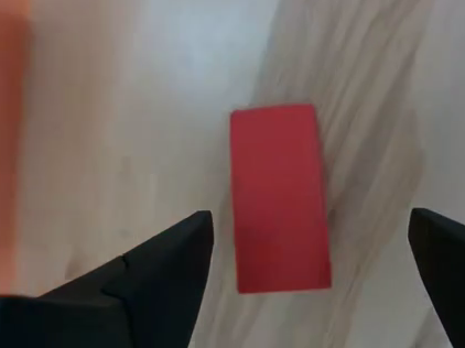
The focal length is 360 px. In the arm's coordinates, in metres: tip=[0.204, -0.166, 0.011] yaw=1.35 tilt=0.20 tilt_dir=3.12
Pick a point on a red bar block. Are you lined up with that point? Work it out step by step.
Red bar block: at (277, 196)
Going straight down, the gripper lands at: (309, 220)
Gap right in the picture ≈ -0.011 m
Gap up in the picture ≈ 0.007 m
Picture right, in the arm's axes = (cos(yaw), sin(yaw)) = (cos(1.35), sin(1.35)) = (0.219, 0.976)
Picture up, in the arm's axes = (-sin(yaw), cos(yaw)) = (-0.976, 0.219)
Move = gap right × picture right + gap up × picture up = -0.011 × (0.219, 0.976) + 0.007 × (-0.976, 0.219) = (-0.009, -0.009) m
New position = tip + move = (0.204, -0.166) + (-0.009, -0.009) = (0.195, -0.175) m
Distance to move = √((-0.009)² + (-0.009)²) = 0.013 m
Lined up (within 0.02 m)? 0.013 < 0.02, so yes
